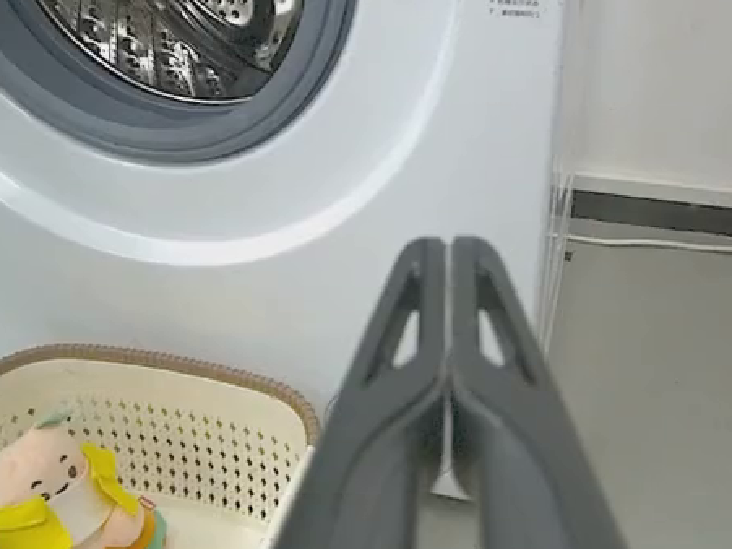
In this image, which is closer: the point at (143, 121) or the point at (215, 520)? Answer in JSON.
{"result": "point at (143, 121)"}
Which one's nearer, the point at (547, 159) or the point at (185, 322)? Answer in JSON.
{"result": "point at (547, 159)"}
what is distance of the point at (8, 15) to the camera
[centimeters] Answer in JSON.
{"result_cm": 62.1}
